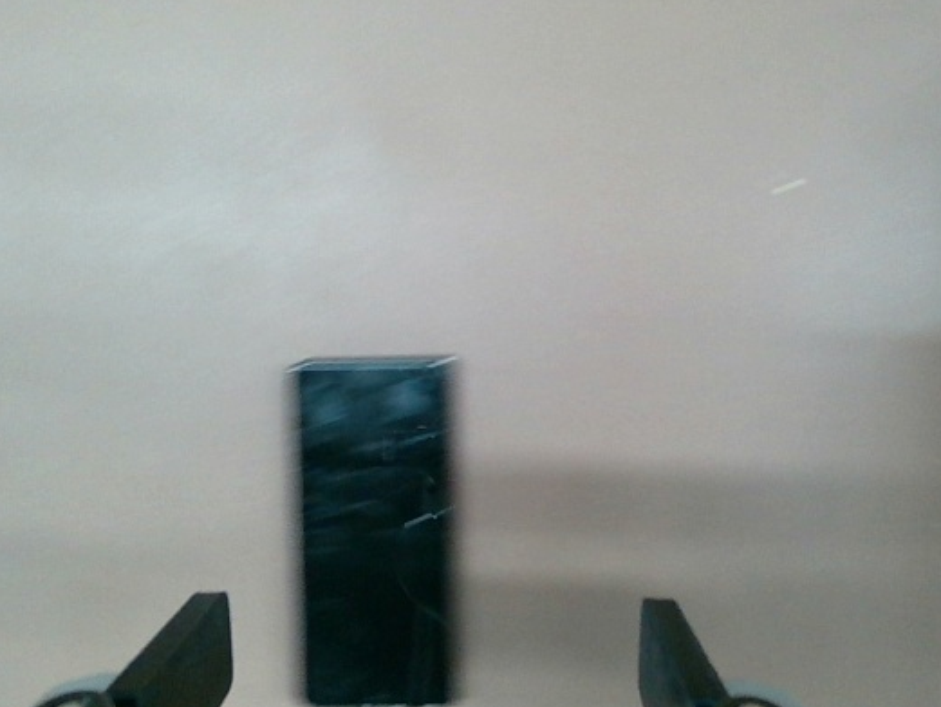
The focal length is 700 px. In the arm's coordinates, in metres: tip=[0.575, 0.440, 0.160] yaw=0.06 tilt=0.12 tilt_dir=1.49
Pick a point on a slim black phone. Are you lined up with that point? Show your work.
Slim black phone: at (376, 541)
Spot straight below the gripper: (456, 491)
Offset right in the picture ≈ -0.036 m
Offset up in the picture ≈ -0.023 m
Picture right, in the arm's axes = (cos(yaw), sin(yaw)) = (cos(0.06), sin(0.06)) = (0.998, 0.060)
Picture up, in the arm's axes = (-sin(yaw), cos(yaw)) = (-0.060, 0.998)
Move = offset right * picture right + offset up * picture up = -0.036 * (0.998, 0.060) + (-0.023) * (-0.060, 0.998) = (-0.035, -0.025) m
Goal = tip + move = (0.575, 0.440) + (-0.035, -0.025) = (0.540, 0.415) m
Length of the move = sqrt((-0.035)^2 + (-0.025)^2) = 0.043 m
Lined up (within 0.02 m)? 0.043 >= 0.02, so no
